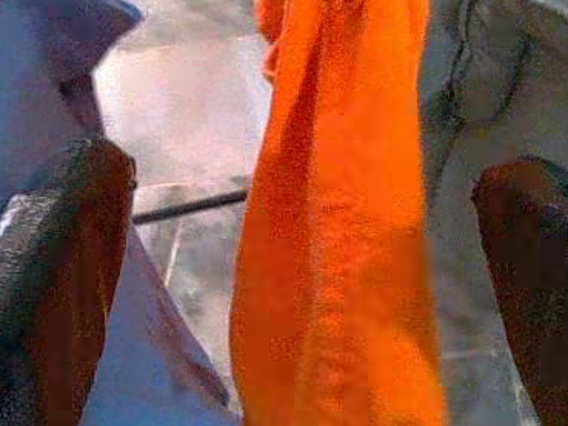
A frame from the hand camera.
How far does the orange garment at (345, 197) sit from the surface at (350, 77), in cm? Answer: Measured point to point, the surface at (350, 77) and the orange garment at (345, 197) are 2.1 cm apart.
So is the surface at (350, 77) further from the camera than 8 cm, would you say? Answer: Yep
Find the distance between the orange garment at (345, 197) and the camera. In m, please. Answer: The distance from the camera to the orange garment at (345, 197) is 0.107 m.
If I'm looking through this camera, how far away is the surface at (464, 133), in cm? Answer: The distance from the camera to the surface at (464, 133) is 66.9 cm.
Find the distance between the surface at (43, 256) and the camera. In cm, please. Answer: The camera is separated from the surface at (43, 256) by 6.7 cm.
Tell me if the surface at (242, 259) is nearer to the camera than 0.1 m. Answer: Nope
